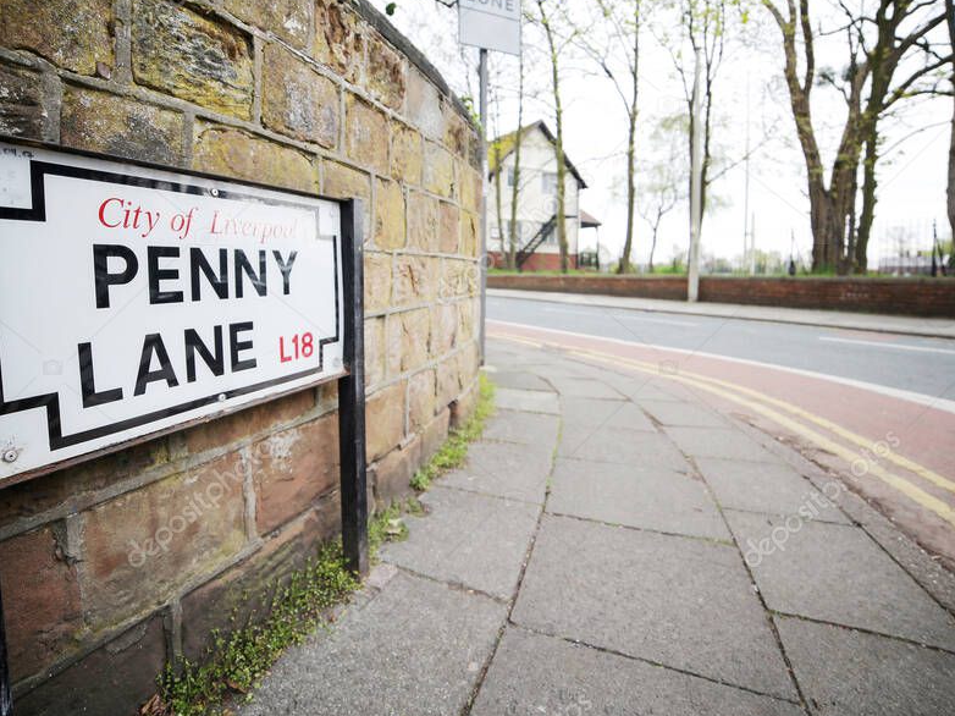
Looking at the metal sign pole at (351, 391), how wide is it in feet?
0.2 ft.
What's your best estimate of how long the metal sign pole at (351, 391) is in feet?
3.2 ft.
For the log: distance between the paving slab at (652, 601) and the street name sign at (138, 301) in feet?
4.8 ft.
